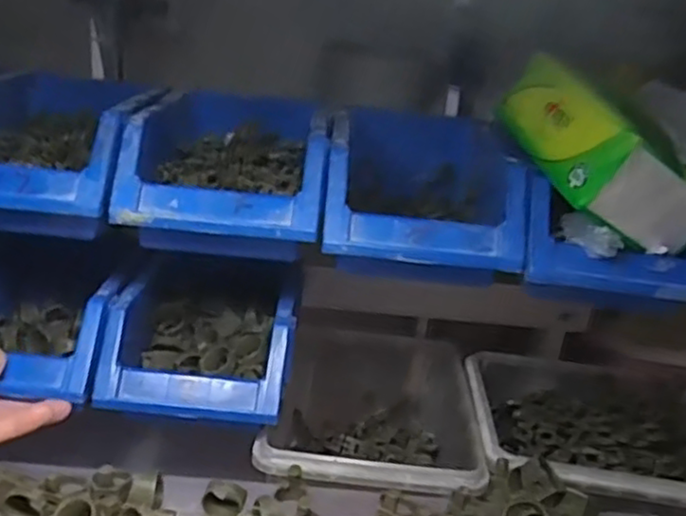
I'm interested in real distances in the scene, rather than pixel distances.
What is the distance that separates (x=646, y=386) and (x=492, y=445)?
0.559 ft

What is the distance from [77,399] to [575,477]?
33.9 cm

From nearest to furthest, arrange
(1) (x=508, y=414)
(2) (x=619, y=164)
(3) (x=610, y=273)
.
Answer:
(2) (x=619, y=164) < (3) (x=610, y=273) < (1) (x=508, y=414)

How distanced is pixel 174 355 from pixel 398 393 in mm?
233

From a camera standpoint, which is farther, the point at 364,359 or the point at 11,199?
the point at 364,359

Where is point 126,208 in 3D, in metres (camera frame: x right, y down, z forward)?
(-0.126, -0.029, 0.404)

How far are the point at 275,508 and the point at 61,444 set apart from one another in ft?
0.94

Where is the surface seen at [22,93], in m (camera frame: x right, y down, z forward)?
(-0.247, -0.127, 0.534)

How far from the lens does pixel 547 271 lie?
424mm

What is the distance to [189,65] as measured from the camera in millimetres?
792

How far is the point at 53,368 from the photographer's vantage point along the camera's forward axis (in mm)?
455

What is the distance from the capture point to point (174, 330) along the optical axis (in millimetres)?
551

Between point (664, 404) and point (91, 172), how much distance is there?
0.47 m

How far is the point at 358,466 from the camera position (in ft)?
1.50

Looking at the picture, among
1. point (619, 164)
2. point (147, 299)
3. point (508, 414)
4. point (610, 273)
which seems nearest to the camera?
point (619, 164)

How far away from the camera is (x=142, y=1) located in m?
0.72

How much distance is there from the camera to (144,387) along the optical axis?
46.2 centimetres

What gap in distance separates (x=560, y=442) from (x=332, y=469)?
191 mm

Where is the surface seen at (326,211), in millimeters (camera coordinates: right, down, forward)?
(-10, -27, 414)

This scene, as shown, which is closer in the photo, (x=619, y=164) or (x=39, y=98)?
(x=619, y=164)

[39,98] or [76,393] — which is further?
[39,98]

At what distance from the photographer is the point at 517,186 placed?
1.415 ft

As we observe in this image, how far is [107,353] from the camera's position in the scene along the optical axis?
0.46 metres
